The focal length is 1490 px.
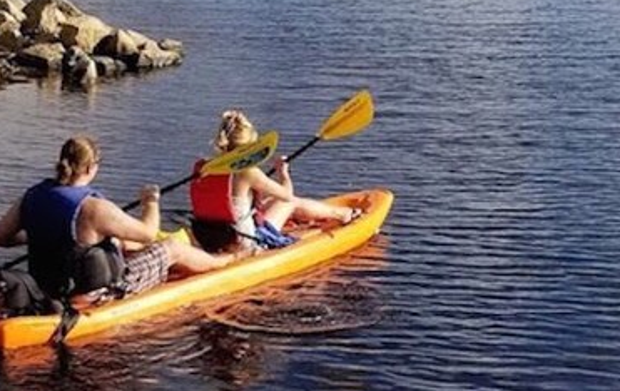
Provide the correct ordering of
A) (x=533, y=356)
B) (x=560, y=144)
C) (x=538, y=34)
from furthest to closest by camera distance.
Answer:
(x=538, y=34) > (x=560, y=144) > (x=533, y=356)

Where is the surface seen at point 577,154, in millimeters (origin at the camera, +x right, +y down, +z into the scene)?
(3288, -503, 18229)

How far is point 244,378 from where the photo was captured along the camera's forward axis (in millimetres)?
11166

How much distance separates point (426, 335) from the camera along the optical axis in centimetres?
1206

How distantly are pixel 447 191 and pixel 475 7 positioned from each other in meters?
15.3

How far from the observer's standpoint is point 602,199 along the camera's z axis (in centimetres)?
1613

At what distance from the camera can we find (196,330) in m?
12.2

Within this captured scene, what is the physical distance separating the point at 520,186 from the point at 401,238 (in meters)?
2.40

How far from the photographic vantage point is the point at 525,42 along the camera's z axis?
86.5ft

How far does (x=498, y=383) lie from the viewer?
36.3ft

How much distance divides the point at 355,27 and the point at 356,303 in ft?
51.6

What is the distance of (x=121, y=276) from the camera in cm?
1211

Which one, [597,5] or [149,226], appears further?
[597,5]

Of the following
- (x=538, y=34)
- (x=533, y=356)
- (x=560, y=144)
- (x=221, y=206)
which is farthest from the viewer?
(x=538, y=34)

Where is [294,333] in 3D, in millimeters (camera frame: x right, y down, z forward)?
(-122, 1122, 12213)

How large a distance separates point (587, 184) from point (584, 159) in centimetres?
125

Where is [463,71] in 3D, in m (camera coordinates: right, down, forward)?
(2.46, -1.99, 23.66)

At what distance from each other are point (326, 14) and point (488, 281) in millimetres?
17085

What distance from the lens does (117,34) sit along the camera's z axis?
928 inches

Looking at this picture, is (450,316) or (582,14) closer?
(450,316)

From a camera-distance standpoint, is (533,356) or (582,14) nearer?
(533,356)

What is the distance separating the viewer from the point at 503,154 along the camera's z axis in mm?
18100

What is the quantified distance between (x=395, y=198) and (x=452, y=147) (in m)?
2.56
